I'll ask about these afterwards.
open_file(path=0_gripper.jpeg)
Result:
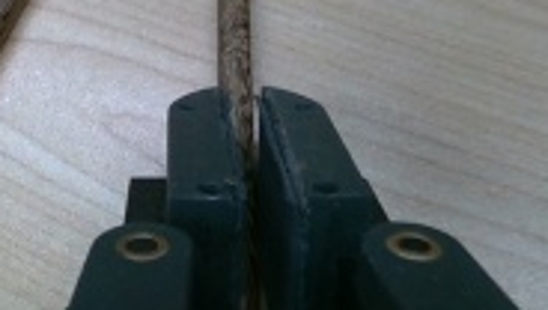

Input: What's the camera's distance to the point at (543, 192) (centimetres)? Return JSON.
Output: {"result_cm": 11.8}
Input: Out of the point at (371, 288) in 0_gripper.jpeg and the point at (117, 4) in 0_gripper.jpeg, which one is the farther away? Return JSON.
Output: {"result": "point at (117, 4) in 0_gripper.jpeg"}
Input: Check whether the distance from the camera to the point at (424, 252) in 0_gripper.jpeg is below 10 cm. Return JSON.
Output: {"result": true}
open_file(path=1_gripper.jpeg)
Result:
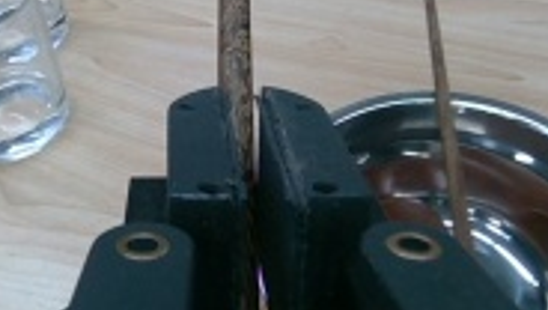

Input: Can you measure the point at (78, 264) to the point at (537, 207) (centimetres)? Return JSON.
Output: {"result_cm": 19.3}
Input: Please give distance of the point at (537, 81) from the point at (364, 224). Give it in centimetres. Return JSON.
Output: {"result_cm": 30.0}
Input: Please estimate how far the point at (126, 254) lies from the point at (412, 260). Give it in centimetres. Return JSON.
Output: {"result_cm": 3.0}
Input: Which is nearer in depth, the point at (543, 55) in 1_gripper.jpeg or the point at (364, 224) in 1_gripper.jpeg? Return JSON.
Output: {"result": "point at (364, 224) in 1_gripper.jpeg"}
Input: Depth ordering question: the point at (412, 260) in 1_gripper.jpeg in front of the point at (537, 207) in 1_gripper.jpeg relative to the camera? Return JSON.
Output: {"result": true}
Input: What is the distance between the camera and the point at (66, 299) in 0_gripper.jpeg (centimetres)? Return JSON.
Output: {"result_cm": 10.8}
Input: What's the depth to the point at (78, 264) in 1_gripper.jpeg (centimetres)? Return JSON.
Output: {"result_cm": 29.0}
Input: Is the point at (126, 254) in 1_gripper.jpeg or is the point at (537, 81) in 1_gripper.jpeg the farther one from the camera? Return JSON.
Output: {"result": "point at (537, 81) in 1_gripper.jpeg"}
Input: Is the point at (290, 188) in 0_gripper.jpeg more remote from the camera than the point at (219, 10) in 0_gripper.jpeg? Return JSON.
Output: {"result": false}
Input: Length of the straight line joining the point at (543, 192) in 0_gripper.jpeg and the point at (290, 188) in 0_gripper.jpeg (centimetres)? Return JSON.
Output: {"result_cm": 5.7}
